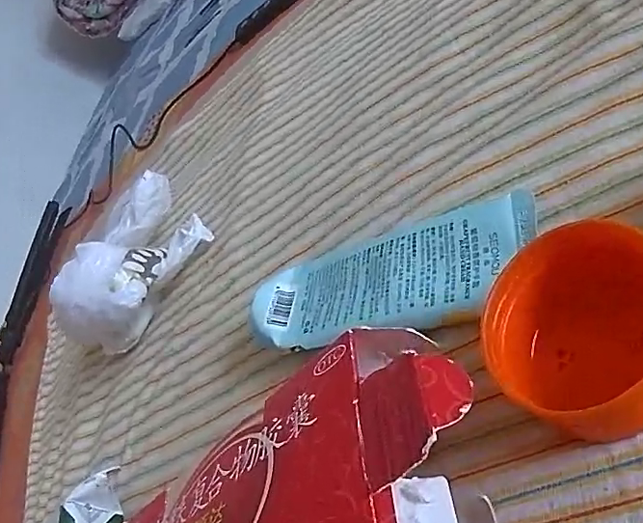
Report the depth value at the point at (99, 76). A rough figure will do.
136 centimeters
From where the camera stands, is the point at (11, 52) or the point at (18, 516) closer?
the point at (18, 516)
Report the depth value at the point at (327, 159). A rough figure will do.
25 centimeters
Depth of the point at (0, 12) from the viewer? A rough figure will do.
120 centimeters
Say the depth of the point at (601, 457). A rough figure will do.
11 centimeters
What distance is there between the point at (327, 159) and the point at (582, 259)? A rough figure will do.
14 centimeters
